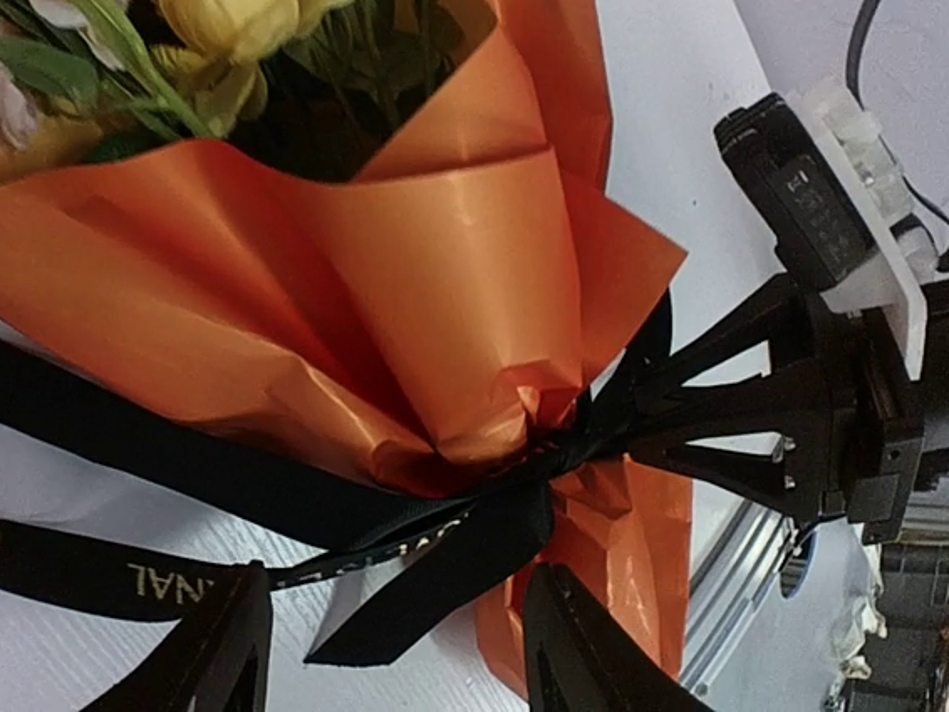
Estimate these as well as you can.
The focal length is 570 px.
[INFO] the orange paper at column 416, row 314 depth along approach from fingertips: 52 mm
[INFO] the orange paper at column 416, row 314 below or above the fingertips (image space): above
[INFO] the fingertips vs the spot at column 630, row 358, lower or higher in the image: lower
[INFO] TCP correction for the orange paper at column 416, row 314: 2 mm to the right, then 29 mm up
